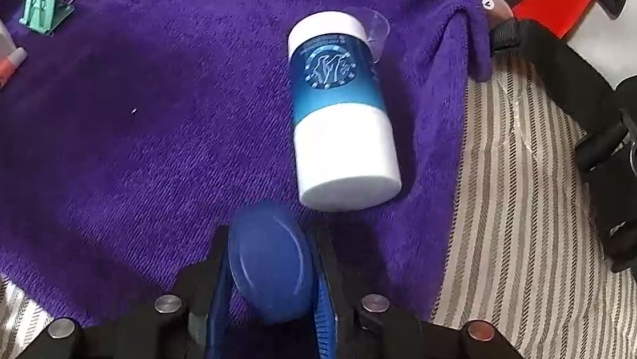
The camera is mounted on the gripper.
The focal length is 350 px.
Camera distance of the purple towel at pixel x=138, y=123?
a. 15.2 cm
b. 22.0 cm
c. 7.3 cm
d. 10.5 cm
a.
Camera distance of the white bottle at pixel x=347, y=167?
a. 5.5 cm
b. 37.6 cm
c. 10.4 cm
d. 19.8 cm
c.
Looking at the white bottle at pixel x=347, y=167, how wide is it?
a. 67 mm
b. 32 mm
b.
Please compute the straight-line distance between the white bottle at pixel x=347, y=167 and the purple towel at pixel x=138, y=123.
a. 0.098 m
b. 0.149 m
a.
